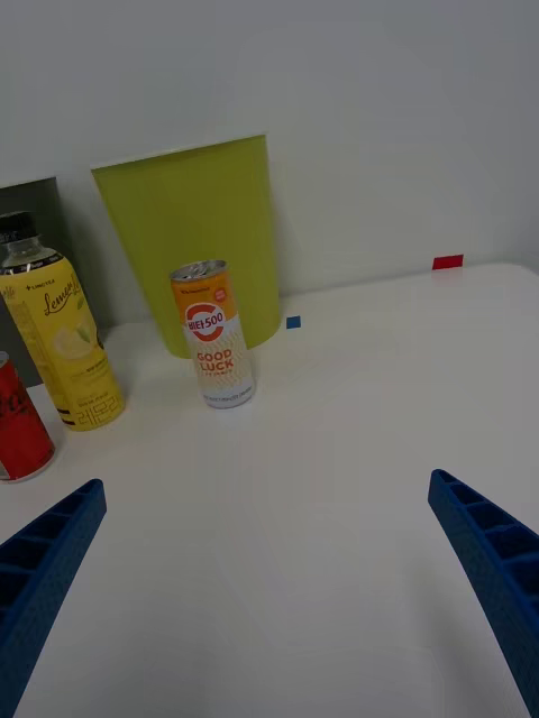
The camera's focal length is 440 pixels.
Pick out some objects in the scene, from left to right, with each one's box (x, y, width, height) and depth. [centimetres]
- yellow lemon tea bottle: [0, 212, 125, 219]; 37.2 cm
- orange and white can: [171, 260, 83, 148]; 37.6 cm

